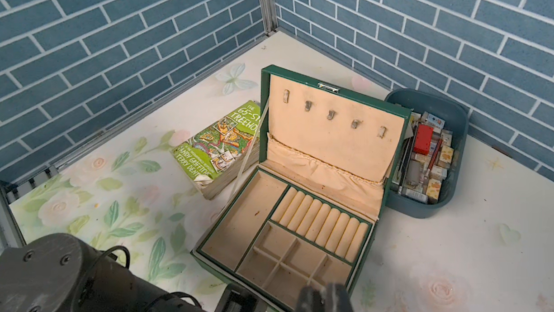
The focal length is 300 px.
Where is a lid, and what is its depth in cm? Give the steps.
Position in the image: (330, 131)
Edge pixels: (263, 123), (392, 165)
Size in pixels = √((392 − 263)² + (165 − 123)²) = 136 px
Physical size ≈ 22.8 cm
Depth = focal length × physical size / size in pixels = 300 × 22.8 / 136 = 50.3 cm
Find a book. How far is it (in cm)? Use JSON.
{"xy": [210, 156], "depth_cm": 59.3}
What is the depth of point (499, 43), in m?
0.534
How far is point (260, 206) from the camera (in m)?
0.501
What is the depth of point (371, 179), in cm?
48.1
